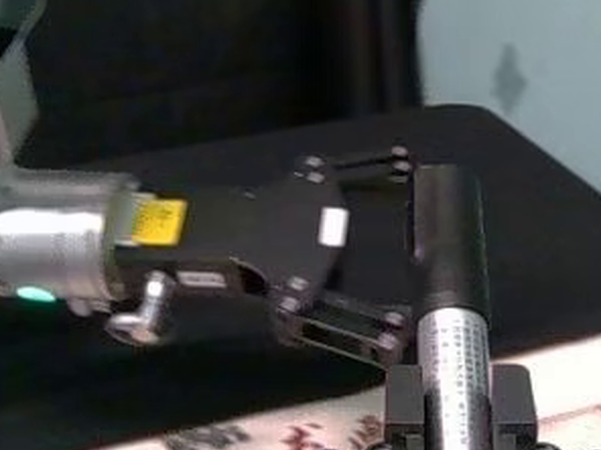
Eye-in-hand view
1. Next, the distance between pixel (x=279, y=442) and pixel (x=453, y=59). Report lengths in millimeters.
about 590mm
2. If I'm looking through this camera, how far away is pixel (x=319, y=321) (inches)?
about 13.0in
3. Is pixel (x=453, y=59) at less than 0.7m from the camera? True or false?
false
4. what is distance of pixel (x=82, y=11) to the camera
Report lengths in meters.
about 0.894m
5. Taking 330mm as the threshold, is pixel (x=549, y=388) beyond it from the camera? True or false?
true
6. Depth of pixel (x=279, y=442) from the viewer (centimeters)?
about 43.3cm
